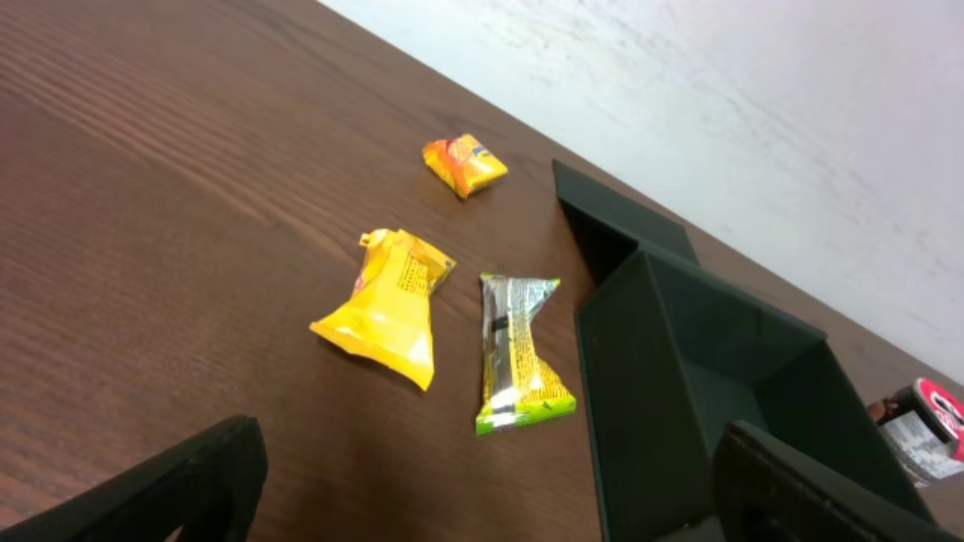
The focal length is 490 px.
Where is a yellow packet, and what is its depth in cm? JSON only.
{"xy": [460, 160], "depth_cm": 41.4}
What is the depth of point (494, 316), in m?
0.315
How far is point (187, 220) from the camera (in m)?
0.273
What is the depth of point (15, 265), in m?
0.214
